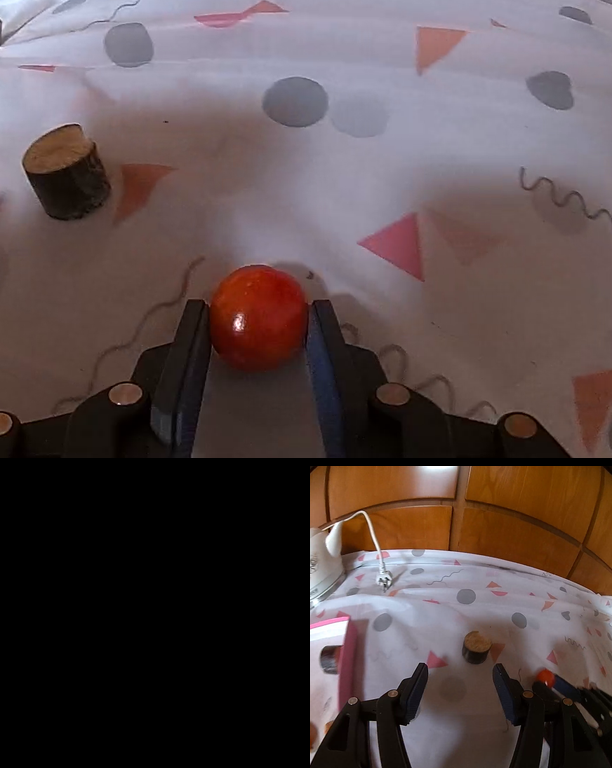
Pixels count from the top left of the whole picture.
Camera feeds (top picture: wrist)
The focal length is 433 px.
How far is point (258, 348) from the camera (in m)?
0.109
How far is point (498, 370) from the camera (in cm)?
11.2
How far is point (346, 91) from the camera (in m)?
0.198
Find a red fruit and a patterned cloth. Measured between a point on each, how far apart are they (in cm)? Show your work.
Red fruit: pixel (260, 317), depth ≈ 11.1 cm
Patterned cloth: pixel (478, 142), depth ≈ 17.4 cm
Difference across the image ≈ 11.3 cm
Depth difference = 17.4 − 11.1 = 6.3 cm
Distance = √(difference across the image² + depth difference²) = √(11.3² + 6.3²) = 12.9 cm
